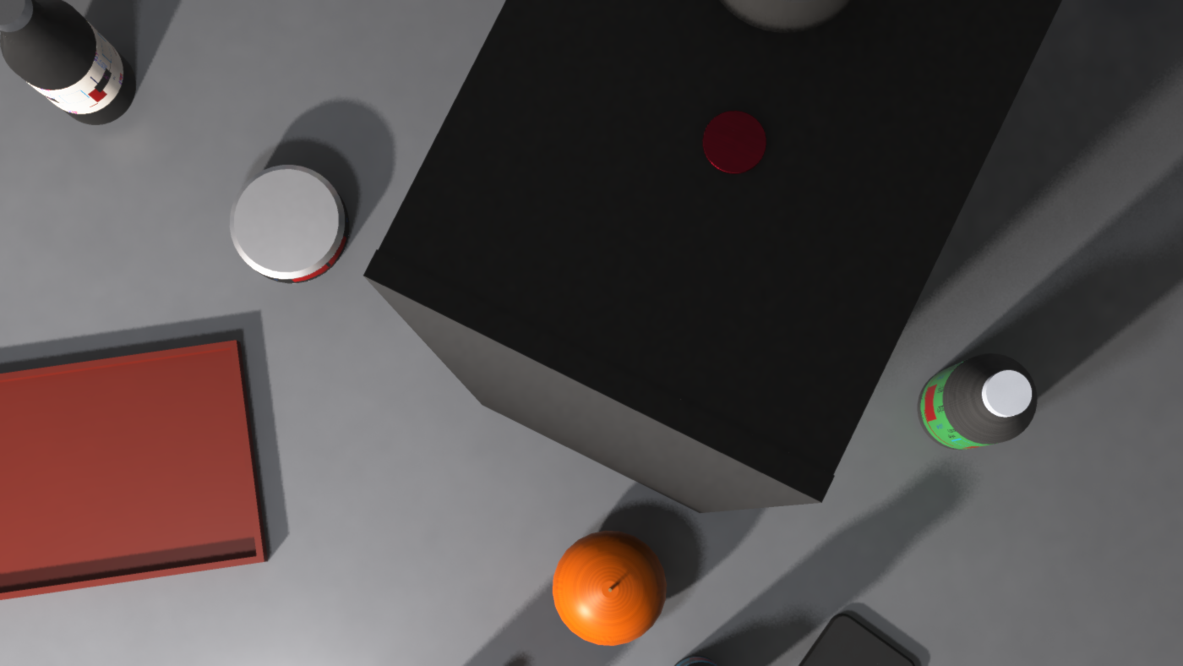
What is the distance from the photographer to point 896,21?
26.58 inches

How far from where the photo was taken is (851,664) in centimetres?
137.0

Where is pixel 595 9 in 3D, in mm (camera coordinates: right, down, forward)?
(1, -116, 675)

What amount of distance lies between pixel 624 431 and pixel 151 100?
0.727 m

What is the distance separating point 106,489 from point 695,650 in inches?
17.74

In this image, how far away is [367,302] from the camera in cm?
140.5

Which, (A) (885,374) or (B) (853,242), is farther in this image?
(A) (885,374)

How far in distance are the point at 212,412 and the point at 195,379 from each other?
28 mm

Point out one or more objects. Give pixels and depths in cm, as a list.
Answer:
- can [289, 224]: 137.5 cm

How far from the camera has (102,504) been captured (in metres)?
1.386

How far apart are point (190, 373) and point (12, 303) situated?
14.5 centimetres

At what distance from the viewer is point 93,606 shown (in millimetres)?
1382

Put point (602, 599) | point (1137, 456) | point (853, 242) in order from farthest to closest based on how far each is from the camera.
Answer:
point (1137, 456) > point (602, 599) > point (853, 242)

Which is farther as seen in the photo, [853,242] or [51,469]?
[51,469]

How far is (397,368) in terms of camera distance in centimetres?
140.0

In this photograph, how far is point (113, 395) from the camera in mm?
1394

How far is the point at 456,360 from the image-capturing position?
93.1 centimetres

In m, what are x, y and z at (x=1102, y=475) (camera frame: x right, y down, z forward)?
(0.379, 0.106, 1.392)
